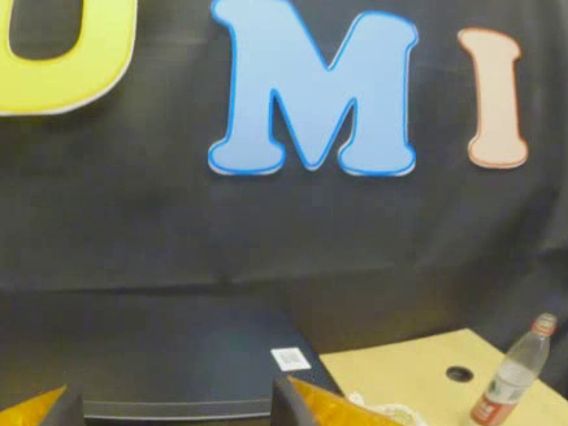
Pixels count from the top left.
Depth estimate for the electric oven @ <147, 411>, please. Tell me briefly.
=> About 29.8 cm.
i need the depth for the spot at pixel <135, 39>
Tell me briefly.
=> 51.2 cm.
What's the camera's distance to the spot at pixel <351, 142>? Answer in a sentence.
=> It's roughly 66.6 cm from the lens.
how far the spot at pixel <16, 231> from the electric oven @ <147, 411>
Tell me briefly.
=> Best guess: 39.8 cm.
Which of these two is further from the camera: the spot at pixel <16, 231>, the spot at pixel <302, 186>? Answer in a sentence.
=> That would be the spot at pixel <302, 186>.
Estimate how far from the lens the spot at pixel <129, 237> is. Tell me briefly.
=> Approximately 58.8 cm.
